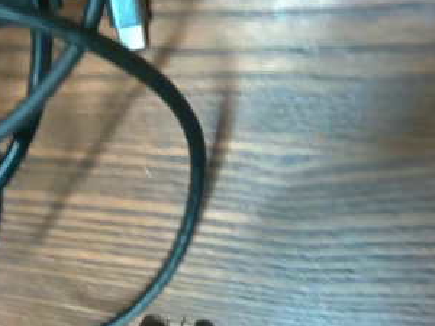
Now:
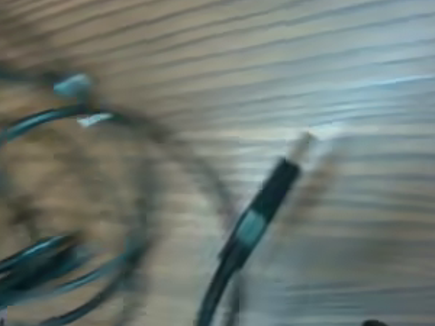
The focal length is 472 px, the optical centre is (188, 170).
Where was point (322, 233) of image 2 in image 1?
[379, 71]
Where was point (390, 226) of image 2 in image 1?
out of view
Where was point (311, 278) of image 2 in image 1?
[355, 154]
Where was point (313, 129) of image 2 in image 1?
out of view
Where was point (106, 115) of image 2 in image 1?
out of view
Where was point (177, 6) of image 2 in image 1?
out of view
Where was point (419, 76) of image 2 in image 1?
out of view
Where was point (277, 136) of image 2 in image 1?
out of view
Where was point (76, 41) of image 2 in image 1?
out of view
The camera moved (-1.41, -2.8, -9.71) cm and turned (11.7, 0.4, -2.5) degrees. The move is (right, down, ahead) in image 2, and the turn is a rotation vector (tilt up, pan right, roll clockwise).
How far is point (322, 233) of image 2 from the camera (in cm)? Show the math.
Same point in image 1: (379, 71)
Lens distortion: small
With the camera's turn undone = (379, 71) rotated by (-11.7, -0.4, 2.5) degrees = (373, 177)
Parallax in y = 177 - 233 = -56 px
Pixels from centre = 177 - 170 = 7 px
Depth = (focal length * move down - pixels from centre * move ahead) / parallax = (472 * (-2.8) - 7 * (-9.71)) / (-56) = (-1321.6 - (-67.97)) / (-56) = -1253.63 / (-56) = 22.4 cm
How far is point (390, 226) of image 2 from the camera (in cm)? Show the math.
Same point in image 1: out of view, so can't triangulate
Depth by eye ~ 20.9 cm
